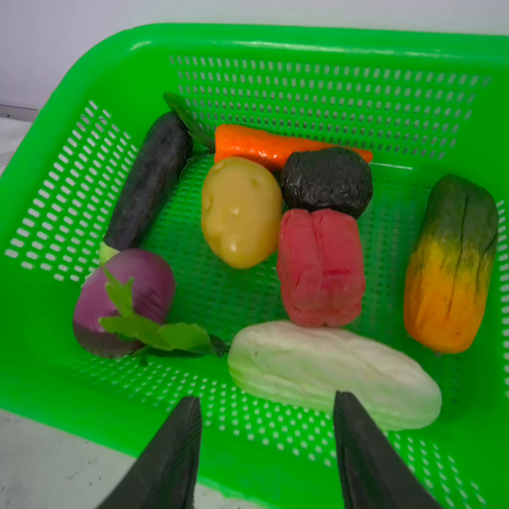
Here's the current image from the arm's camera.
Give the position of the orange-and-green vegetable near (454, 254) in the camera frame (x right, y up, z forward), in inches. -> (4.8, -0.3, 7.4)
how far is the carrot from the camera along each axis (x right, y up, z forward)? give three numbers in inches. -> (-0.2, 3.1, 9.8)
